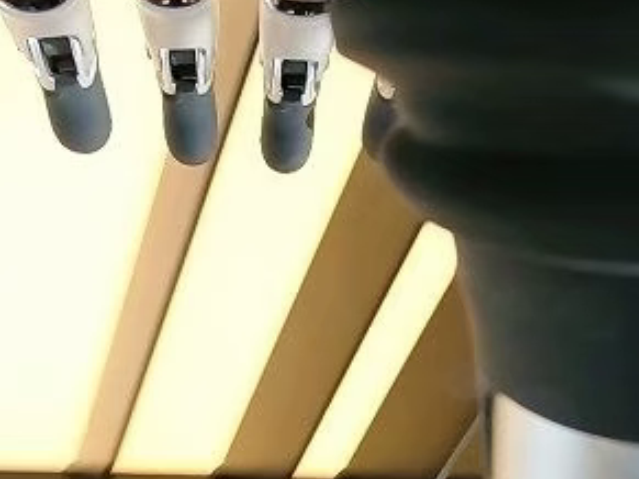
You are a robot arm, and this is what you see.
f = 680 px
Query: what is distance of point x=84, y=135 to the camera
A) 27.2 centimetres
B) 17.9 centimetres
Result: B
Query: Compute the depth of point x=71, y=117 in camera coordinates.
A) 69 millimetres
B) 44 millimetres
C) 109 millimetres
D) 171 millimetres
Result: D
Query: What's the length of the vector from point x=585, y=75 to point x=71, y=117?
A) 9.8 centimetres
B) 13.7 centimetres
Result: B
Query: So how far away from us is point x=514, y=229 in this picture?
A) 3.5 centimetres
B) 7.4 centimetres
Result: B
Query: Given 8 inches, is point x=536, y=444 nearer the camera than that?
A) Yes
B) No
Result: A
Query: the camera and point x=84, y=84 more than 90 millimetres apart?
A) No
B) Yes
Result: B
